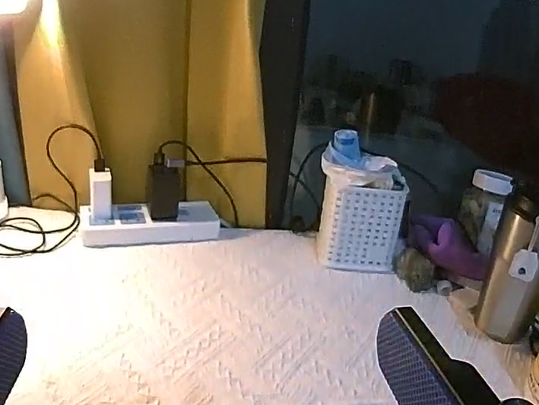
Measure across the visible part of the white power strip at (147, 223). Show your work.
Physical size: about 18.6 cm
Opposite edges: (80, 227), (219, 220)
Size in the image = sqrt((219 - 80)^2 + (227 - 220)^2) = 139 px
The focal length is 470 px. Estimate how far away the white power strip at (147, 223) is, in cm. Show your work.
Depth = focal length * physical size / size in the image = 470 * 18.6 / 139 = 62.9 cm
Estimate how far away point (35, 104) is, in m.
0.612
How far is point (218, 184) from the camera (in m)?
0.654
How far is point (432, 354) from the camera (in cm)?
8.7
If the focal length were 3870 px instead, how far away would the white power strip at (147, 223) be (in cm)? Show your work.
Depth = focal length * physical size / size in the image = 3870 * 18.6 / 139 = 517.9 cm
